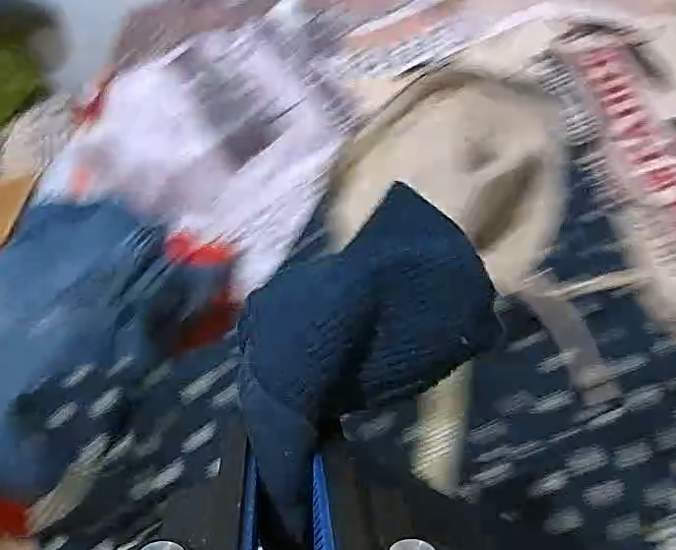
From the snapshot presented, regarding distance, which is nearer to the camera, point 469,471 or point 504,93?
point 469,471

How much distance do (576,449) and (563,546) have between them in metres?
0.05

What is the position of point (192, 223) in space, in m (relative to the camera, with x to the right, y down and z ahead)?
(-0.147, -0.052, 0.602)

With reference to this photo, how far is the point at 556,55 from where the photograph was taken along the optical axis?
1.608 ft

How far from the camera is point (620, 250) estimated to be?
1.102 ft

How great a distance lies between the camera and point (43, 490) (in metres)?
0.31

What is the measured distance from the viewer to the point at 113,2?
1.52 meters

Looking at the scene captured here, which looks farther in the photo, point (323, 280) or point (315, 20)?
point (315, 20)

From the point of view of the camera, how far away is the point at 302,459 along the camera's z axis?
101 mm

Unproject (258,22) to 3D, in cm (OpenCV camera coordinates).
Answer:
(-8.8, -29.7, 66.6)

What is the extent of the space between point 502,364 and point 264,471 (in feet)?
0.77

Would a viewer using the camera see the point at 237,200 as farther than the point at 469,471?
Yes

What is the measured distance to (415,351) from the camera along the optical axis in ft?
0.40

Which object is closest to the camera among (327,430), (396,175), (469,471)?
(327,430)

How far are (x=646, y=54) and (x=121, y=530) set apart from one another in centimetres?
56.6

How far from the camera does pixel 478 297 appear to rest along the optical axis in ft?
0.41

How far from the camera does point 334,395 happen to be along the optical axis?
112mm

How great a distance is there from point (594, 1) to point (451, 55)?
161mm

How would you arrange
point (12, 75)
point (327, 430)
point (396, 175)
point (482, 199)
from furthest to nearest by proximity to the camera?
point (12, 75)
point (396, 175)
point (482, 199)
point (327, 430)

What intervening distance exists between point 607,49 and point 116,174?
20.15 inches

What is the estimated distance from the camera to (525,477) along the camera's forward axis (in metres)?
0.28

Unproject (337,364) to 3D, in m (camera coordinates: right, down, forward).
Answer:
(0.000, 0.017, 0.113)

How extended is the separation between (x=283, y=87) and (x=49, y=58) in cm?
145.5
